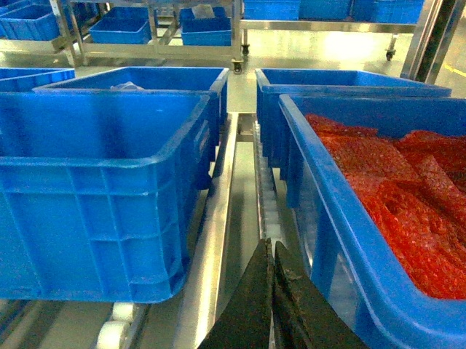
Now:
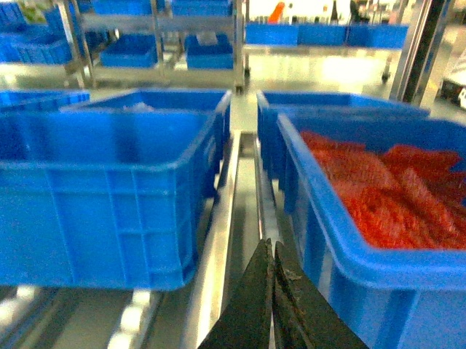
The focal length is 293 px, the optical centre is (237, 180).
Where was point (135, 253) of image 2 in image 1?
[113, 262]
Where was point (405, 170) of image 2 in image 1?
[425, 159]
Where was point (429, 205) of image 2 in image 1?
[456, 201]
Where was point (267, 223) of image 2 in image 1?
[267, 217]
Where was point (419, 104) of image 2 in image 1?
[433, 83]
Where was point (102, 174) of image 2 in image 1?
[65, 172]
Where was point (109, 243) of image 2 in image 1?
[81, 251]
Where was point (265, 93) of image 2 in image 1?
[265, 71]
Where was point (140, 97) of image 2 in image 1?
[129, 75]
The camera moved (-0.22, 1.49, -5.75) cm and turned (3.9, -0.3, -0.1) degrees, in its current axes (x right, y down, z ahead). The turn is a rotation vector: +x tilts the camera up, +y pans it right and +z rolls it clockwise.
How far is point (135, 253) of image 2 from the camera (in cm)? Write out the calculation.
In image 1: (113, 262)
Lens distortion: small
Without the rotation = (113, 262) rotated by (-3.9, 0.3, 0.1) degrees = (112, 284)
Disparity in y = 284 - 253 = 31 px
Pixels from centre = 284 - 180 = 104 px
Depth = (focal length · move down - pixels from centre · move ahead) / disparity = (293 · 1.49 - 104 · (-5.75)) / 31 = (436.57 - (-598)) / 31 = 1034.57 / 31 = 33.4 cm
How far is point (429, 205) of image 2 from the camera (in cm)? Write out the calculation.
In image 1: (456, 201)
Lens distortion: small
Without the rotation = (456, 201) rotated by (-3.9, 0.3, 0.1) degrees = (460, 222)
Disparity in x = 460 - 429 = 31 px
Pixels from centre = 460 - 237 = 223 px
Depth = (focal length · move right - pixels from centre · move ahead) / disparity = (293 · (-0.22) - 223 · (-5.75)) / 31 = (-64.46 - (-1282.25)) / 31 = 1217.79 / 31 = 39.3 cm
